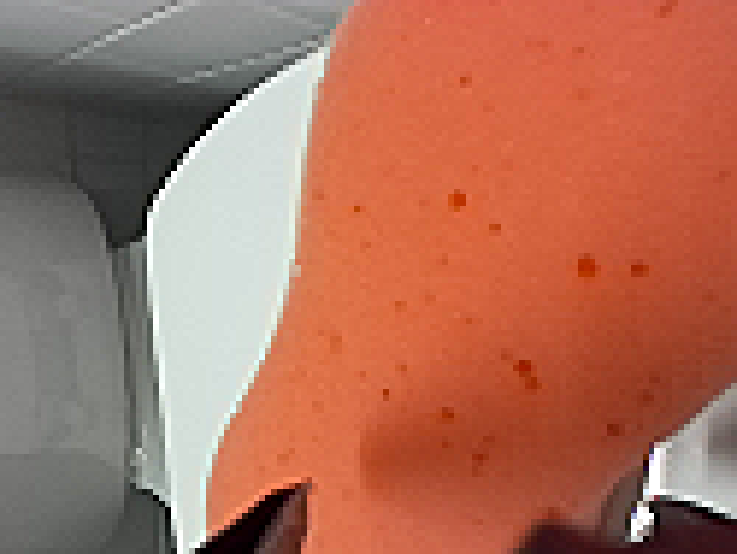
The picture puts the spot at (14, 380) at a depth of 39.3 cm.
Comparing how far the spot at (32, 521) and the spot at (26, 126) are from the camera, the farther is the spot at (26, 126).
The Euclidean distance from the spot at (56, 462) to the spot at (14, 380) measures 7.4 cm.
